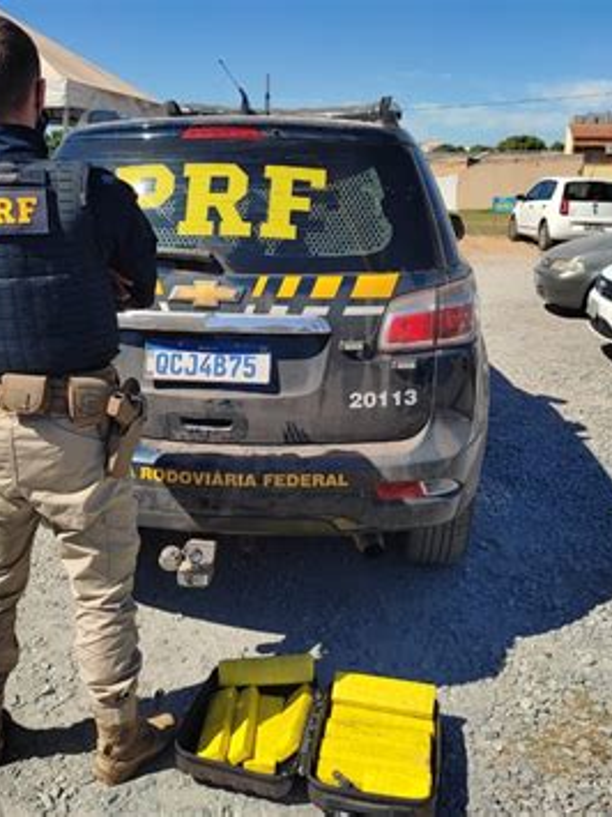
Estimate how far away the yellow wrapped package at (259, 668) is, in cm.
246.3
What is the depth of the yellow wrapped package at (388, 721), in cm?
227.9
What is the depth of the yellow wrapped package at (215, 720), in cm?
229.1
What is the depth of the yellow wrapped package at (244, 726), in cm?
228.6
